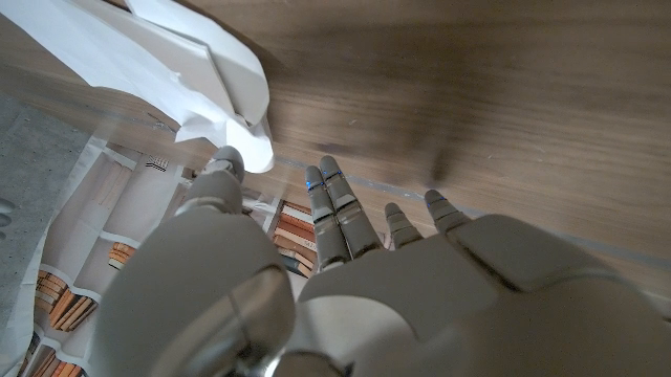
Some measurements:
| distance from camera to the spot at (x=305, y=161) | 257mm |
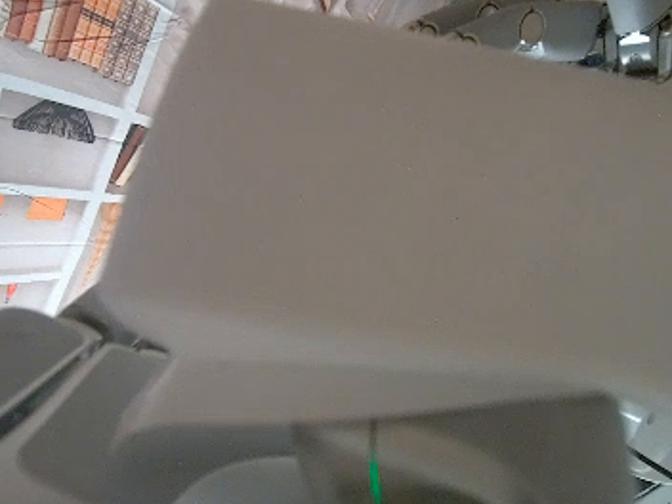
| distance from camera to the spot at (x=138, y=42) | 571mm |
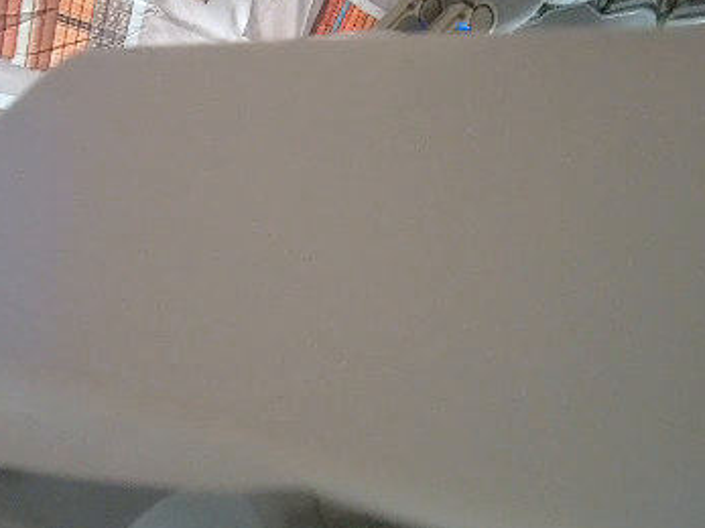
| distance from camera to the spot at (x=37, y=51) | 481mm |
